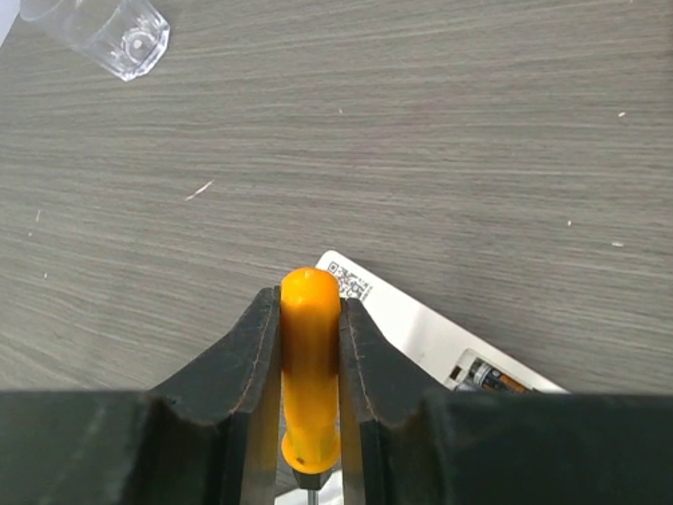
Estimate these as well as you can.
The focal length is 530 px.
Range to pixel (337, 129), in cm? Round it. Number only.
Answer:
32
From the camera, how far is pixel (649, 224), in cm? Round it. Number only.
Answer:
22
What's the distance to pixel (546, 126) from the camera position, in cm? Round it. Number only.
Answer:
26
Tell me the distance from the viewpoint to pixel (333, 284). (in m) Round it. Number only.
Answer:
0.13
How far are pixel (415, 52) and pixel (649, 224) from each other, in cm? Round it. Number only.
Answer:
16
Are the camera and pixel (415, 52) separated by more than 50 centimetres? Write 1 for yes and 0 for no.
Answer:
0
